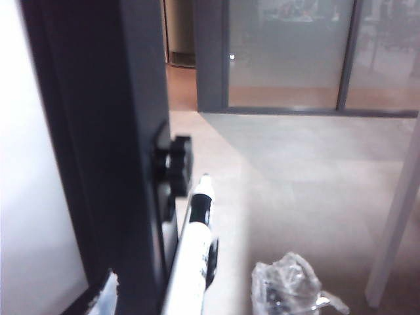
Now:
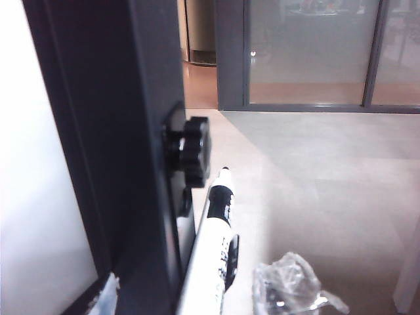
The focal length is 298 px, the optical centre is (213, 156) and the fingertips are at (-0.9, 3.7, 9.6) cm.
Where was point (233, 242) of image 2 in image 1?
[212, 246]
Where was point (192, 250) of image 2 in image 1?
[176, 253]
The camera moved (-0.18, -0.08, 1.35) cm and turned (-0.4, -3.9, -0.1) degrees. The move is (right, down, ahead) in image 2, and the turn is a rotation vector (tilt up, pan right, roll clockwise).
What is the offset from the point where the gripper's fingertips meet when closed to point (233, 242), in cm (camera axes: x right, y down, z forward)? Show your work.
Match in image 1: (212, 246)
Lens distortion: small
Without the rotation = (212, 246) rotated by (0.4, 3.9, 0.1) degrees = (232, 244)
Parallax in y = 244 - 242 = 2 px, too small to triangulate
Depth ~ 12.3 cm
Right of the camera = (x - centre x) * depth / focal length = (233 - 213) * 12.3 / 298 = 0.8 cm
Down from the camera = (y - centre y) * depth / focal length = (242 - 156) * 12.3 / 298 = 3.5 cm
From the fingertips = (right, down, depth) - fingertips = (0.8, 3.5, 12.3) - (-0.9, 3.7, 9.6) = (1.7, -0.2, 2.7) cm
Would the fingertips close on that exact spot? no
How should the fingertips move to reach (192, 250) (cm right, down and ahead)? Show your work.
Match in image 1: (176, 253)
Lens distortion: small
Without the rotation = (176, 253) rotated by (0.4, 3.9, 0.1) degrees = (196, 250)
Parallax in x = 196 - 192 = 4 px, too small to triangulate
Depth ~ 11.7 cm
Right of the camera = (x - centre x) * depth / focal length = (192 - 213) * 11.7 / 298 = -0.8 cm
Down from the camera = (y - centre y) * depth / focal length = (250 - 156) * 11.7 / 298 = 3.7 cm
From the fingertips = (right, down, depth) - fingertips = (-0.8, 3.7, 11.7) - (-0.9, 3.7, 9.6) = (0.1, 0.0, 2.1) cm
Would the fingertips close on that exact spot? no
